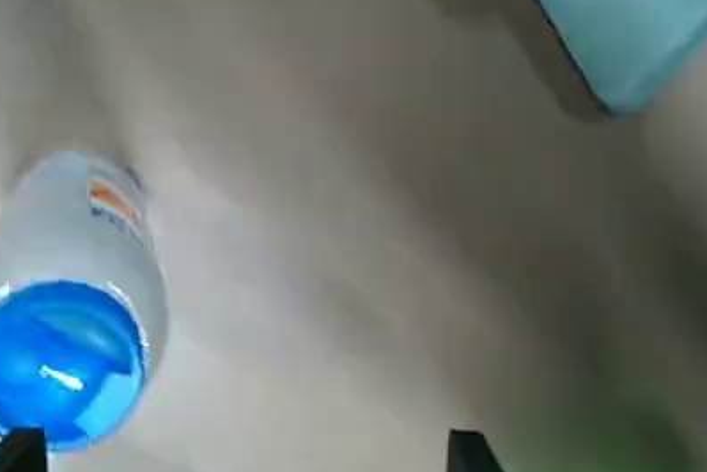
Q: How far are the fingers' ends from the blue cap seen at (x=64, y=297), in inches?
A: 4.5
